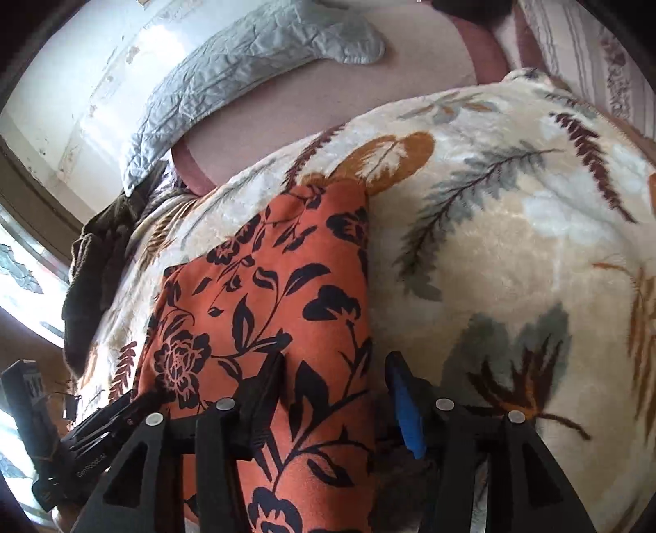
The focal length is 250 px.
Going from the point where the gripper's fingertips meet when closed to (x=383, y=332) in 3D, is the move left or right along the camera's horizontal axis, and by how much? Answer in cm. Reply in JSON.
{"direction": "right", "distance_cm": 3.0}

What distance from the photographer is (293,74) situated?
350 millimetres

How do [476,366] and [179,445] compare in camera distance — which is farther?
[476,366]

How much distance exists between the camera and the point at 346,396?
9.6 cm

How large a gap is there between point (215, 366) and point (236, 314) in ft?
0.119

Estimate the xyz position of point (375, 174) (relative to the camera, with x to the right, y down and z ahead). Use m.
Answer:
(0.047, -0.125, 0.253)

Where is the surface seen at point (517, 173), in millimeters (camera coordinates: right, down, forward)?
(165, -103, 163)

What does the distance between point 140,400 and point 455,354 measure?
0.219m

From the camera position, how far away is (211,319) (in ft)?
0.546

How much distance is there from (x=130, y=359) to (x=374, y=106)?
0.620 meters

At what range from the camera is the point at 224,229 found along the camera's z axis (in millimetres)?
335

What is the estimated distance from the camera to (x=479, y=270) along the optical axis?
143mm

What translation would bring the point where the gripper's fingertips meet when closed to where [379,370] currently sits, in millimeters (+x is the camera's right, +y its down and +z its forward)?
(26, 10, 9)

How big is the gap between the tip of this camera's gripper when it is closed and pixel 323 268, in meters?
0.048

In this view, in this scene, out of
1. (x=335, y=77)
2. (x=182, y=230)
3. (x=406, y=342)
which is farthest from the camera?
(x=182, y=230)

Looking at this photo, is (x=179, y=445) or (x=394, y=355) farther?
(x=394, y=355)

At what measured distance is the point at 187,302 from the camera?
7.61 inches

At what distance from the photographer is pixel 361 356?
0.353 feet

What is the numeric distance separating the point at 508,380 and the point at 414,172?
0.208 m

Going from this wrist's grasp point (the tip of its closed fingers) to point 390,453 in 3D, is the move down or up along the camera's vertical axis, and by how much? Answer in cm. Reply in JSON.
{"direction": "down", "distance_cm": 4.9}

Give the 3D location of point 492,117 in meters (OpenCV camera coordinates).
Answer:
(0.212, -0.229, 0.227)

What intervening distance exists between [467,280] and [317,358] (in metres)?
0.105

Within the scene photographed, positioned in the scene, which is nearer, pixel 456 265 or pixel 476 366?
pixel 476 366

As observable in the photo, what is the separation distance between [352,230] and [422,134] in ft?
0.715

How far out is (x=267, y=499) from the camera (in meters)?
0.075

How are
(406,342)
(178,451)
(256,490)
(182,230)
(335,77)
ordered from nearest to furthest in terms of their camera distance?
(178,451) < (256,490) < (406,342) < (335,77) < (182,230)

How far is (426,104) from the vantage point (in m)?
0.315
